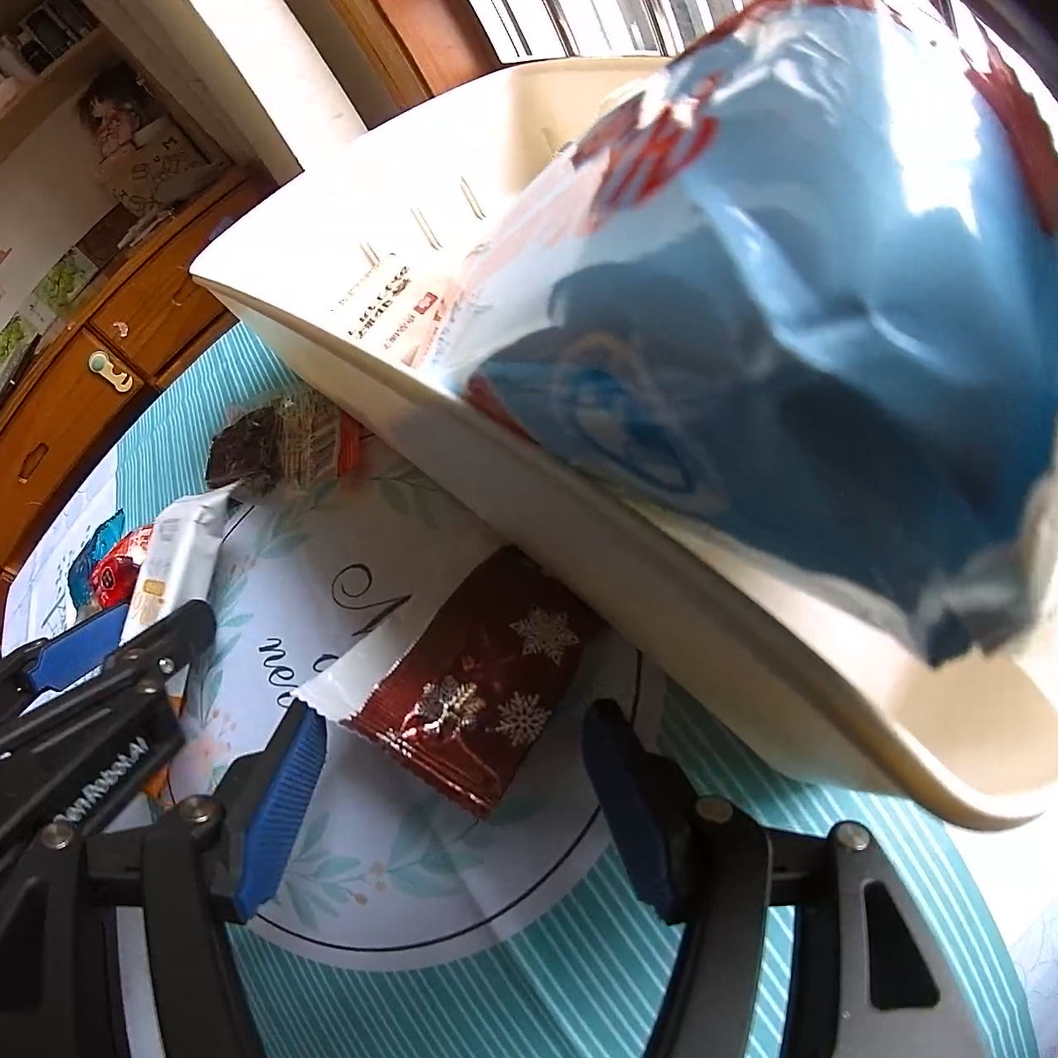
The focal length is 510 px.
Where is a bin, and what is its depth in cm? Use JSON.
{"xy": [620, 534], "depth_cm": 5.4}
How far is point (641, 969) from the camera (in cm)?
9.3
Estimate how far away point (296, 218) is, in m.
0.20
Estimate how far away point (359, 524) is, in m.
0.19
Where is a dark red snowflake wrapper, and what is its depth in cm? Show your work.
Location: (478, 668)
Edge pixels: (424, 631), (544, 727)
Size in the image = sqrt((544 - 424)**2 + (727 - 631)**2) = 154 px
Actual size ~ 3.7 cm
Depth = focal length * actual size / size in the image = 510 * 3.7 / 154 = 12.3 cm
